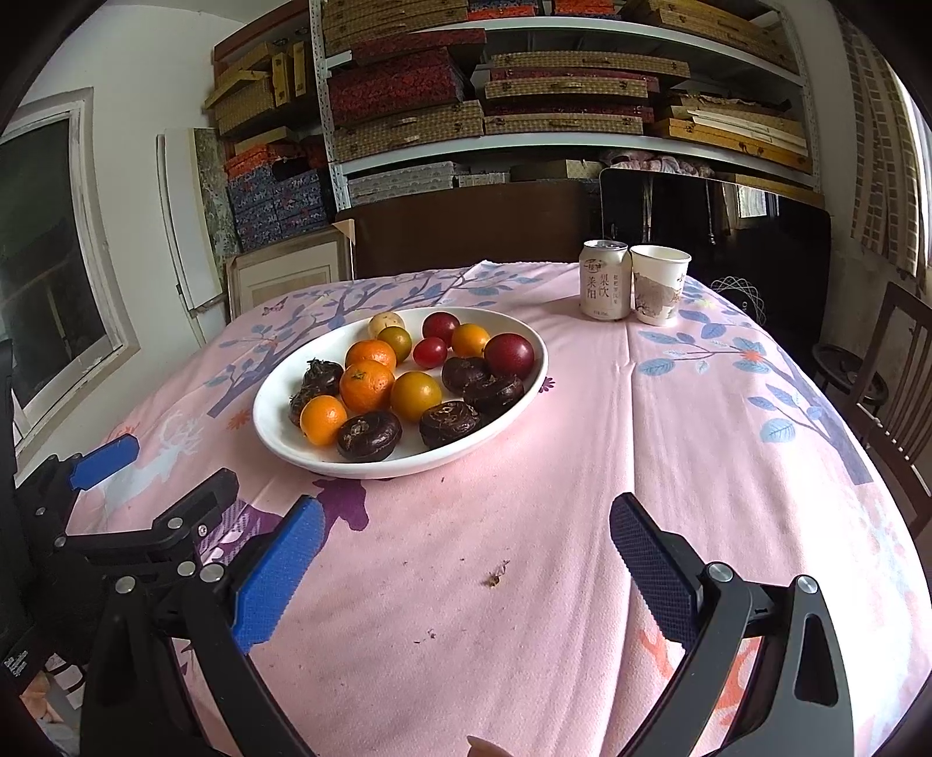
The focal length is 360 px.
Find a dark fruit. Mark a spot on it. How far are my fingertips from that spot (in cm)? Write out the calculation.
Where the fingertips would meet: at (471, 496), depth: about 12.9 cm
Dark fruit: at (367, 437), depth: about 23.1 cm
Forward = object depth - fingertip depth = 23.1 - 12.9 = 10.2 cm
Right of the fingertips: about -6.8 cm
Down from the fingertips: about -1.0 cm
Straight-line distance = sqrt(forward^2 + right^2 + down^2) = sqrt(10.2^2 + (-6.8)^2 + (-1.0)^2) = 12.3 cm
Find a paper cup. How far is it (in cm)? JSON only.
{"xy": [658, 266], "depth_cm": 33.1}
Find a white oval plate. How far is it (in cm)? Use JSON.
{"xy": [412, 463], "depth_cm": 19.8}
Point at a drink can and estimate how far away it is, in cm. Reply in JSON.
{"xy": [603, 261], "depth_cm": 36.5}
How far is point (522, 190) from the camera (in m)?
1.024
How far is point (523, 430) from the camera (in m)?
0.265
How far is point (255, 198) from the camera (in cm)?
120.1
